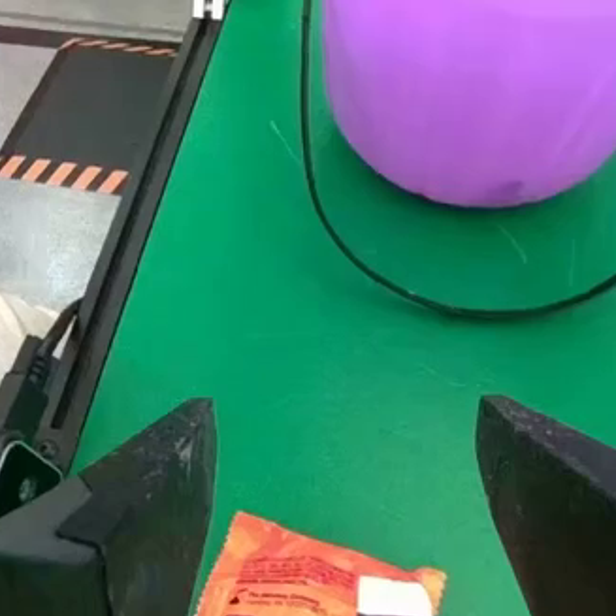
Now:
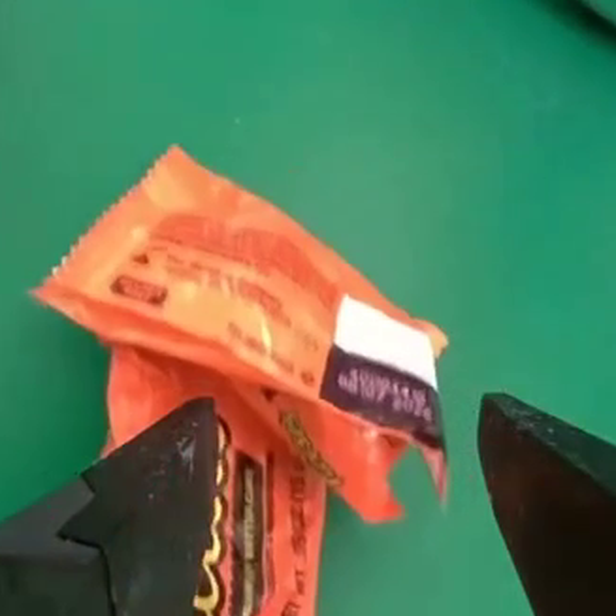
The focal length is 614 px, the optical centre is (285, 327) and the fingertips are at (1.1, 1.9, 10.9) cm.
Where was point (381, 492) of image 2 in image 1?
out of view
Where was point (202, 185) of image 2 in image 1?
[260, 532]
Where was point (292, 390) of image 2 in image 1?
out of view
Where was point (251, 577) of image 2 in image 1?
out of view
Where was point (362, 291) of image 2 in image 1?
[372, 567]
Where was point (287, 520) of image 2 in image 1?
out of view
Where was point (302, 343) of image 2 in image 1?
out of view
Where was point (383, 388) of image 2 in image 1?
out of view
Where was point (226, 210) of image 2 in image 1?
[276, 545]
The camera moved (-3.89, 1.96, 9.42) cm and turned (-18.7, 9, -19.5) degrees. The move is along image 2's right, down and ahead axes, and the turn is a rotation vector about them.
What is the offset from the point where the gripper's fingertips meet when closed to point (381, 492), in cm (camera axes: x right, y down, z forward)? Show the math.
Match in image 1: out of view, so can't triangulate
Depth ≈ 12.1 cm
Right of the camera = (x - centre x) × depth / focal length = (381 - 285) × 12.1 / 614 = 1.9 cm
Down from the camera = (y - centre y) × depth / focal length = (492 - 327) × 12.1 / 614 = 3.3 cm
From the fingertips = (right, down, depth) - fingertips = (1.9, 3.3, 12.1) - (1.1, 1.9, 10.9) = (0.8, 1.4, 1.2) cm
Is that point where the fingertips would close? maybe
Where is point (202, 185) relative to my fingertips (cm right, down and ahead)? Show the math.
Match in image 1: (260, 532)
Lens distortion: small
Without the rotation = (260, 532) rotated by (18.7, -9, 19.5) degrees = (134, 295)
Disparity in y = 295 - 185 = 110 px
Pixels from centre = 295 - 327 = -32 px
Depth = (focal length × move down - pixels from centre × move ahead) / disparity = (614 × 1.96 - (-32) × 9.42) / 110 = (1203.44 - (-301.44)) / 110 = 1504.88 / 110 = 13.7 cm
Right of the camera = (x - centre x) × depth / focal length = (202 - 285) × 13.7 / 614 = -1.9 cm
Down from the camera = (y - centre y) × depth / focal length = (185 - 327) × 13.7 / 614 = -3.2 cm
From the fingertips = (right, down, depth) - fingertips = (-1.9, -3.2, 13.7) - (1.1, 1.9, 10.9) = (-3.0, -5.1, 2.8) cm
Is that point where the fingertips would close? no
